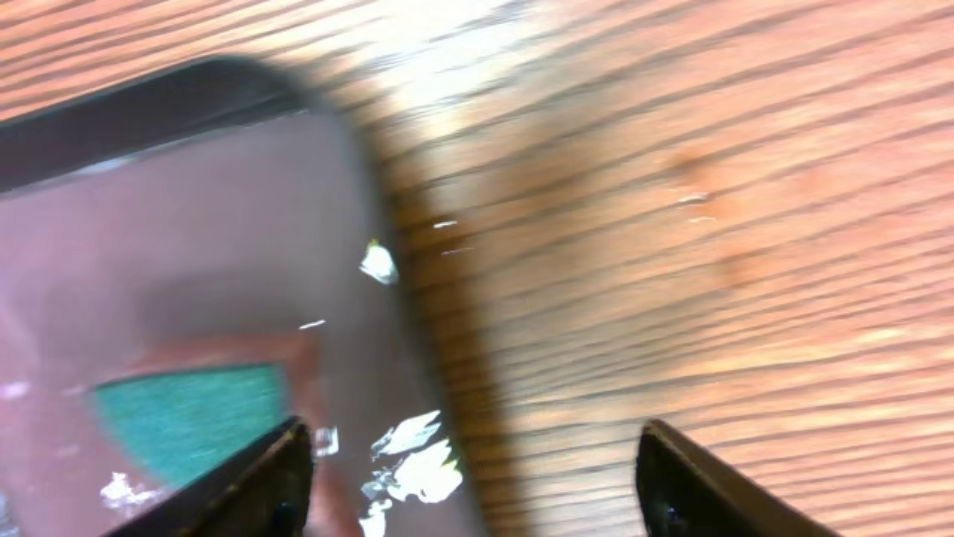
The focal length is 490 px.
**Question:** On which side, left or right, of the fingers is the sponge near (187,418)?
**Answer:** Left

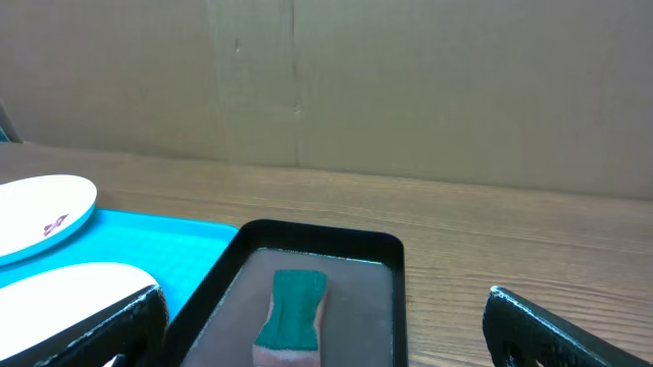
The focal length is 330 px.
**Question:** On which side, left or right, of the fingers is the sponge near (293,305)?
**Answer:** Left

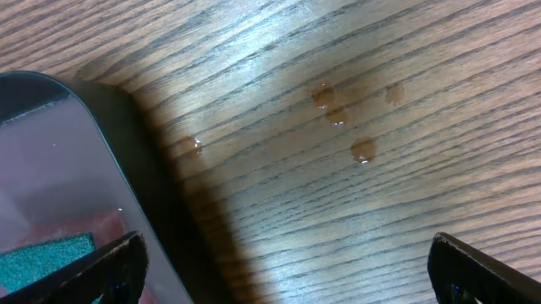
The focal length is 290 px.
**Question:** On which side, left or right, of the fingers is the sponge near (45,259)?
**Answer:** Left

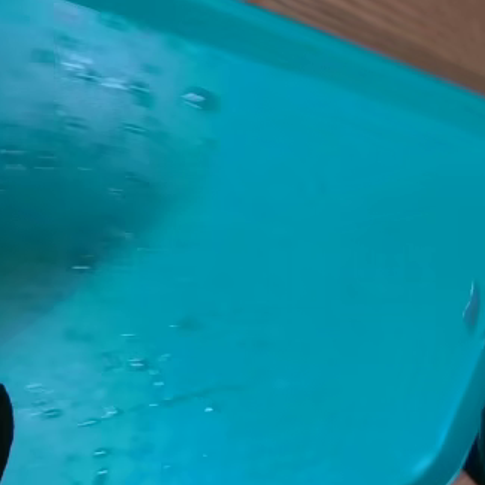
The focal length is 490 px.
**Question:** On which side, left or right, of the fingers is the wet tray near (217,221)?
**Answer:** Left

